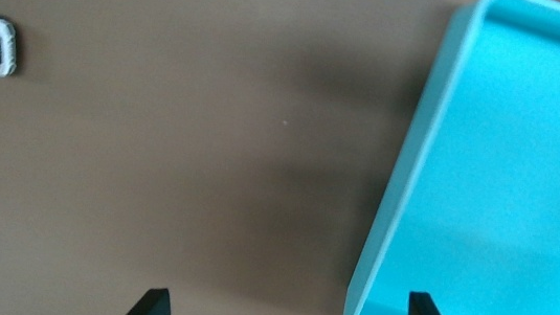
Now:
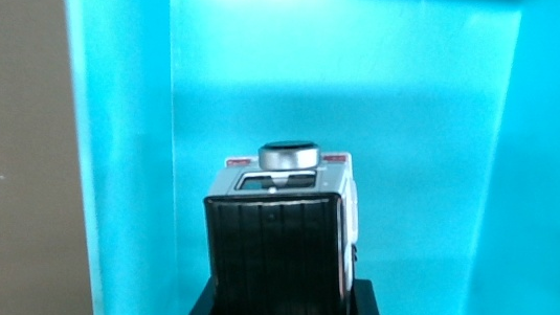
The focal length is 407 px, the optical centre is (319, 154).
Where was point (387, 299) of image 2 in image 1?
[520, 280]
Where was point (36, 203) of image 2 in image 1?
[302, 145]
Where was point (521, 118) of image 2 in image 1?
out of view
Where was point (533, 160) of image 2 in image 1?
out of view
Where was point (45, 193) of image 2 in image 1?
[311, 140]
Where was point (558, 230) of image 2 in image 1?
out of view
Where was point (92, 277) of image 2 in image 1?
[395, 215]
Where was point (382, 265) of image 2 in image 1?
[527, 254]
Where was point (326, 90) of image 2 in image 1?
[537, 119]
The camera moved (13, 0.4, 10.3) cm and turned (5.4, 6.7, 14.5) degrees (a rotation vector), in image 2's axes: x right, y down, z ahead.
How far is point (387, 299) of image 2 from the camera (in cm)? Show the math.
Same point in image 1: (520, 280)
Lens distortion: small
Corrected for the turn = (520, 280) rotated by (-5.4, -6.7, -14.5) degrees = (497, 267)
Parallax in x = 497 - 387 = 110 px
Pixels from centre = 497 - 319 = 178 px
Depth = (focal length * move right - pixels from centre * move ahead) / parallax = (407 * 13 - 178 * 10.3) / 110 = (5291 - 1833.4) / 110 = 3457.6 / 110 = 31.4 cm
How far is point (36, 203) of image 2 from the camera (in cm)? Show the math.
Same point in image 1: (302, 145)
Lens distortion: small
Corrected for the turn = (302, 145) rotated by (-5.4, -6.7, -14.5) degrees = (257, 194)
Parallax in x = 257 - 36 = 221 px
Pixels from centre = 257 - 319 = -62 px
Depth = (focal length * move right - pixels from centre * move ahead) / parallax = (407 * 13 - (-62) * 10.3) / 221 = (5291 - (-638.6)) / 221 = 5929.6 / 221 = 26.8 cm
